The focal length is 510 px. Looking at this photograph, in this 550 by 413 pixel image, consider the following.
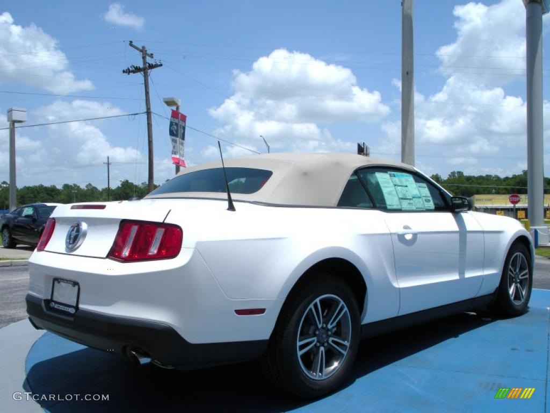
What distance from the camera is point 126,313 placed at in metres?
2.69

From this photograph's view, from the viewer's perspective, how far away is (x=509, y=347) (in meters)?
4.28

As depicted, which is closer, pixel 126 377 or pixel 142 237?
pixel 142 237

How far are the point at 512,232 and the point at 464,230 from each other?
1037 millimetres

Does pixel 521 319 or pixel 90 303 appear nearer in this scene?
pixel 90 303

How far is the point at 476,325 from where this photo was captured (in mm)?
5113

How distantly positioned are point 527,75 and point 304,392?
1869cm

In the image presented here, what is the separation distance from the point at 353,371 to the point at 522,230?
279 cm

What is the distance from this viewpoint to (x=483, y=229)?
4.81 m

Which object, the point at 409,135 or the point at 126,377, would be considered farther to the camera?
the point at 409,135

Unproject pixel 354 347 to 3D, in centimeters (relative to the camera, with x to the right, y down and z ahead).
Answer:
(53, 94, 342)

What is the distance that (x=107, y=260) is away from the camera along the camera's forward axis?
9.37ft

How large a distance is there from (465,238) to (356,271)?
1.57m

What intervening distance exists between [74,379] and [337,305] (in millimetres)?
1953

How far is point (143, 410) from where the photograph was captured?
10.2 feet

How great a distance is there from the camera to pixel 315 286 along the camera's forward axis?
3172 mm

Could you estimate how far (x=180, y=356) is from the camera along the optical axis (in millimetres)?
2664

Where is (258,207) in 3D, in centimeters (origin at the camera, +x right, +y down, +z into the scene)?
(-10, 1, 311)

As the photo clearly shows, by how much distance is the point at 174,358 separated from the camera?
2656 millimetres

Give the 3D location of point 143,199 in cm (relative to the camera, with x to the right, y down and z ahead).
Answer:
(-103, -6, 398)

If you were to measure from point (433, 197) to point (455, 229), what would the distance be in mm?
341

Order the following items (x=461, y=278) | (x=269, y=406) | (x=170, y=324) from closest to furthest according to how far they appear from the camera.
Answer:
(x=170, y=324) → (x=269, y=406) → (x=461, y=278)

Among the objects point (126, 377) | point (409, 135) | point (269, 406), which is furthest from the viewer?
point (409, 135)
